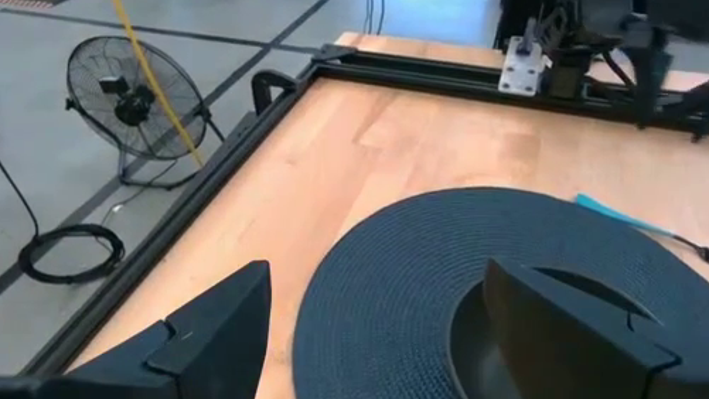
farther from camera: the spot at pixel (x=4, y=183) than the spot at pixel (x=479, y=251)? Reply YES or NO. YES
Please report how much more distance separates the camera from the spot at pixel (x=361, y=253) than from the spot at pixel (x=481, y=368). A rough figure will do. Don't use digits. four inches
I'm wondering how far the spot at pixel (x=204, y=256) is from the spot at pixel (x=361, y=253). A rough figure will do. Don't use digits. six inches
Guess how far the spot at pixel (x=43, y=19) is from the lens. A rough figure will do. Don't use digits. one hundred thirty-two inches
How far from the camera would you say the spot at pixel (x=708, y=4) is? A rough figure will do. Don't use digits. fourteen inches
